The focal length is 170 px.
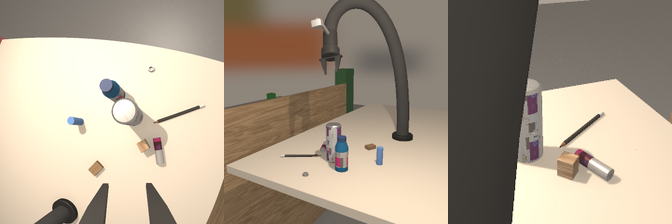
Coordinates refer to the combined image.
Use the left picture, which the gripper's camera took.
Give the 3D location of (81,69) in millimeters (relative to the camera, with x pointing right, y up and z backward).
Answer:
(-97, 135, -515)

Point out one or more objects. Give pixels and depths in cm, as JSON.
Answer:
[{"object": "pencil", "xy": [180, 113], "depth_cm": 41.4}, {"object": "nut", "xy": [150, 70], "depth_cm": 44.7}, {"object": "bottle", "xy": [111, 89], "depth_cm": 37.0}, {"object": "battery", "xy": [158, 150], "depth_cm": 40.7}, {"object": "block", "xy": [143, 145], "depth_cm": 40.7}, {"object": "can", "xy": [127, 112], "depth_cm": 32.5}]

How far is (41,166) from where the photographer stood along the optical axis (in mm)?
521

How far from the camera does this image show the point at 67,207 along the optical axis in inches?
18.12

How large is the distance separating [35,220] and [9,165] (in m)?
0.238

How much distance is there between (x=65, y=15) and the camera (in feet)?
5.188

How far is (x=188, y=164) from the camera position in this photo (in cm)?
40.1

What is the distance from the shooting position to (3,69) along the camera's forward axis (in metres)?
0.634

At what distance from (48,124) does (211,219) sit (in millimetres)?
935

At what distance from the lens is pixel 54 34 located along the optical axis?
158.1 centimetres

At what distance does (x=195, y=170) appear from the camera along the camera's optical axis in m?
0.393

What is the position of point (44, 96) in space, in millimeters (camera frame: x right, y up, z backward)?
(-233, 52, -544)

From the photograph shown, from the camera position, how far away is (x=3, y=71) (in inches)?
24.88

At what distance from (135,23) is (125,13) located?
0.168 metres

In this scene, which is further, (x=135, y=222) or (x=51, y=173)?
(x=51, y=173)

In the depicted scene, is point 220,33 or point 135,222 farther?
point 220,33

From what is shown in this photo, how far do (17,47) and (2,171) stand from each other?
53.2cm
